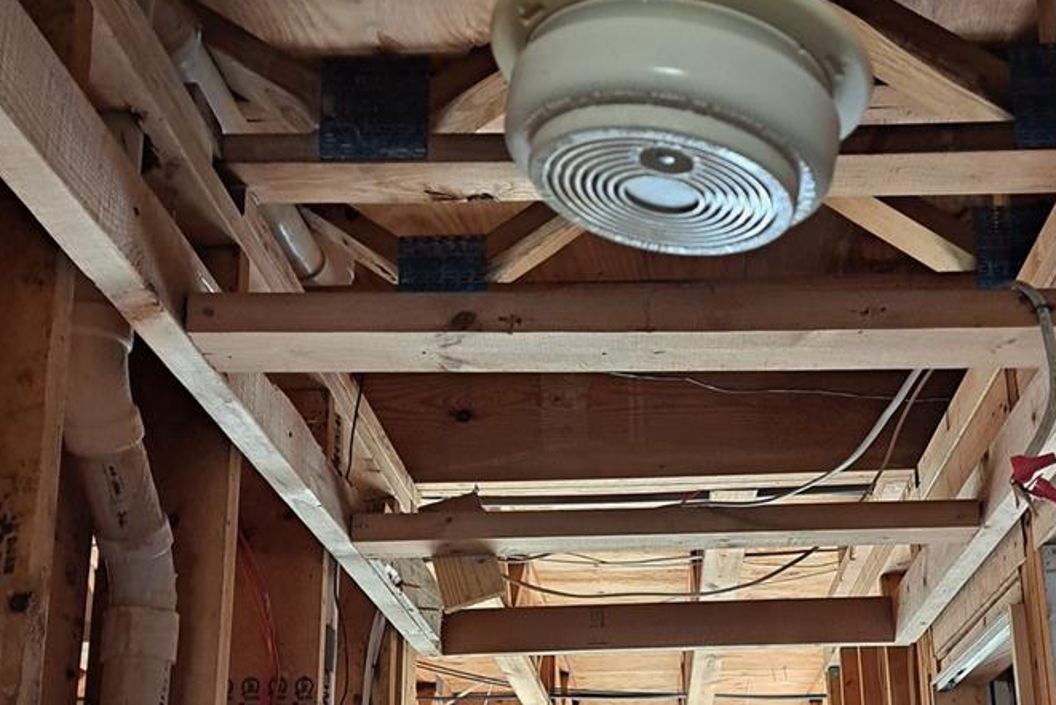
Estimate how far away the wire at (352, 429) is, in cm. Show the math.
Endpoints: (353, 380), (353, 476)
Actual size ≈ 14.2 cm
Size in the image = 476 - 380 = 96 px
Focal length ≈ 1330 px
Depth = focal length · actual size / size in the image = 1330 · 14.2 / 96 = 196.7 cm
